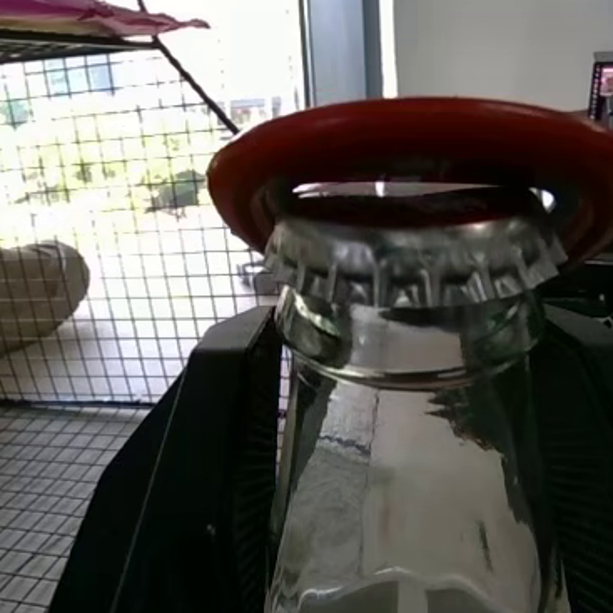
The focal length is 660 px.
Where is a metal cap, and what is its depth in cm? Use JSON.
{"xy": [465, 263], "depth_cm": 6.8}
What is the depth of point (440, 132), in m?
0.058
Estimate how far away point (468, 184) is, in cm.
7.1
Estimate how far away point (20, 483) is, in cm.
32.8
